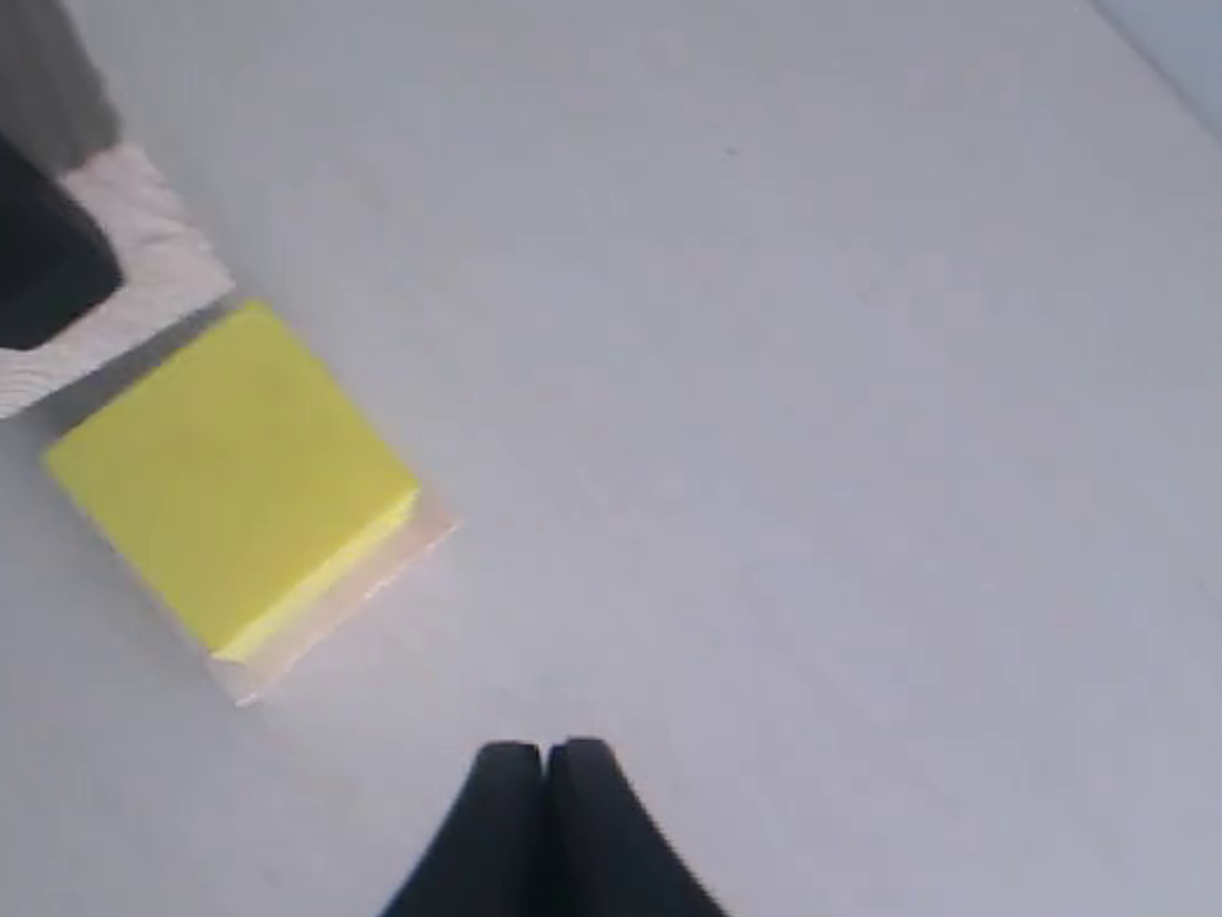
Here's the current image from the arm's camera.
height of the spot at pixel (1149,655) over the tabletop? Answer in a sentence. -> Relative to the tabletop, the height of the spot at pixel (1149,655) is 0.000 m.
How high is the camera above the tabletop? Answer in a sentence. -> The camera is 0.405 m above the tabletop.
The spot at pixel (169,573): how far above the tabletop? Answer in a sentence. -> The spot at pixel (169,573) is 0.142 m above the tabletop.
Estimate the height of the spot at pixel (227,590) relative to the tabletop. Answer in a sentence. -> Relative to the tabletop, the height of the spot at pixel (227,590) is 0.141 m.
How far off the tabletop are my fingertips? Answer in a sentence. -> The tool tip's height over the tabletop is 0.283 m.
